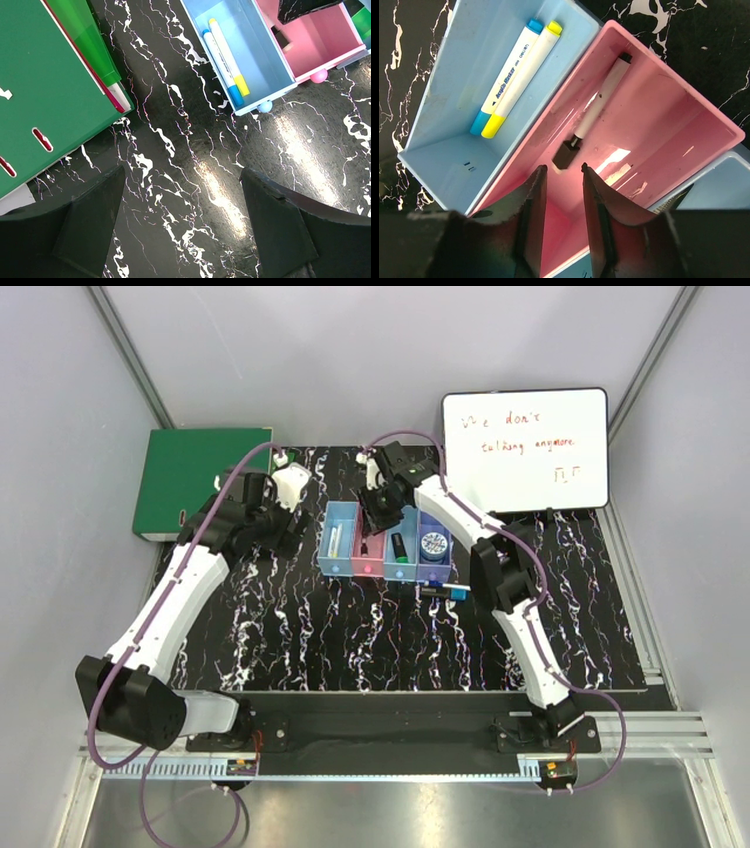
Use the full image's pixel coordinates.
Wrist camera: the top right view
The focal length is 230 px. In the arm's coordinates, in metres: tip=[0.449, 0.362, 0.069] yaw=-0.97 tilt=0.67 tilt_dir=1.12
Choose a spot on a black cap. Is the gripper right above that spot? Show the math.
Black cap: at (566, 155)
Where the gripper would land: (586, 147)
Error right in the picture ≈ -0.014 m
Error up in the picture ≈ -0.004 m
Picture right, in the arm's axes = (cos(yaw), sin(yaw)) = (cos(-0.97), sin(-0.97)) = (0.565, -0.825)
Picture up, in the arm's axes = (-sin(yaw), cos(yaw)) = (0.825, 0.565)
Move = error right × picture right + error up × picture up = -0.014 × (0.565, -0.825) + (-0.004) × (0.825, 0.565) = (-0.011, 0.009) m
Target = tip + move = (0.449, 0.362) + (-0.011, 0.009) = (0.438, 0.371) m
Distance to move = √((-0.011)² + 0.009²) = 0.014 m
Lined up (within 0.02 m)? 0.014 < 0.02, so yes
